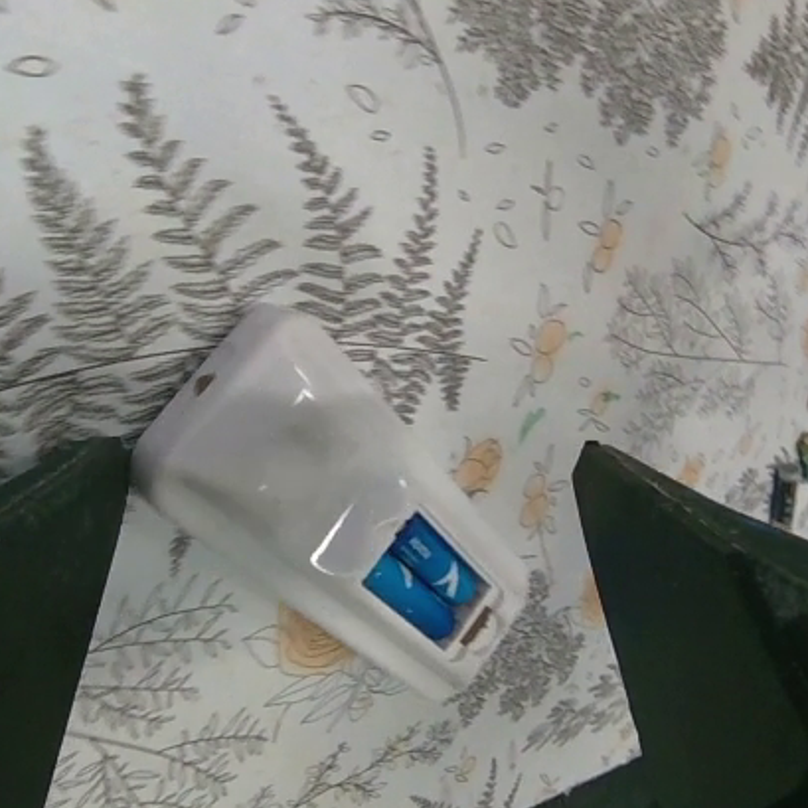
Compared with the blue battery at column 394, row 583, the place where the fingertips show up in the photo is higher.
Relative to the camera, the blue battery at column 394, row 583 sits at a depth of 7 inches.
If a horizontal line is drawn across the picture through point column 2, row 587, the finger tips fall above it.
